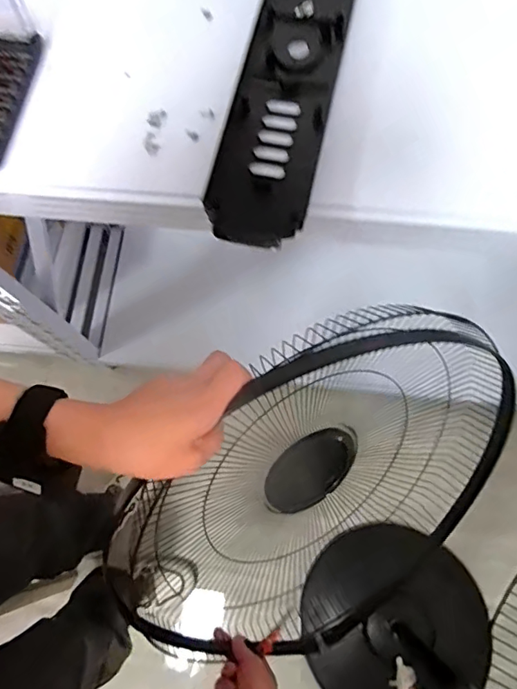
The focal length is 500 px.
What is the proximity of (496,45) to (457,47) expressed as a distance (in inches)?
2.25

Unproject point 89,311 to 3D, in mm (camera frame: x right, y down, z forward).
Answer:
(-424, -83, 1207)

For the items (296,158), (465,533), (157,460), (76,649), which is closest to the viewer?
(157,460)

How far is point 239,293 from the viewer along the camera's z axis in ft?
4.008

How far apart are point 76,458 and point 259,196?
0.888 ft

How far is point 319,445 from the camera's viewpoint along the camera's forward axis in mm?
599

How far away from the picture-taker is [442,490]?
743 mm

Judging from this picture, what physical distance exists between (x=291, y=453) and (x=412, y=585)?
2.503 ft

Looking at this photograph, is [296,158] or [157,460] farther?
[296,158]

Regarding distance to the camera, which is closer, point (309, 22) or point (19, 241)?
point (309, 22)

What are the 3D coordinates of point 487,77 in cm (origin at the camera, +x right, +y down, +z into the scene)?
(35.7, -42.3, 78.9)

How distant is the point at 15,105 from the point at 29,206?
0.097m

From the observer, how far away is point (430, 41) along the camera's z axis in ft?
2.476

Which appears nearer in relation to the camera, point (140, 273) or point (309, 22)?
point (309, 22)

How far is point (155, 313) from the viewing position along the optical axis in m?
1.230

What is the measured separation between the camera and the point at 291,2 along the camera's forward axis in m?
0.486

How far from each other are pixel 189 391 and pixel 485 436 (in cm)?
47.9

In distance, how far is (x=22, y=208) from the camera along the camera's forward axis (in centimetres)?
46.8

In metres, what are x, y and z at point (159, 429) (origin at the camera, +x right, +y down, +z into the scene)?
(-0.076, 0.062, 0.371)

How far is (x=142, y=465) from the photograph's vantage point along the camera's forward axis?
0.365m

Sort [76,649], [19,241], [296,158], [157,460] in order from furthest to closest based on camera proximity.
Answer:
[19,241], [76,649], [296,158], [157,460]

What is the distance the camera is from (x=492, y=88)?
79.9cm

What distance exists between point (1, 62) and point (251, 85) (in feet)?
0.809
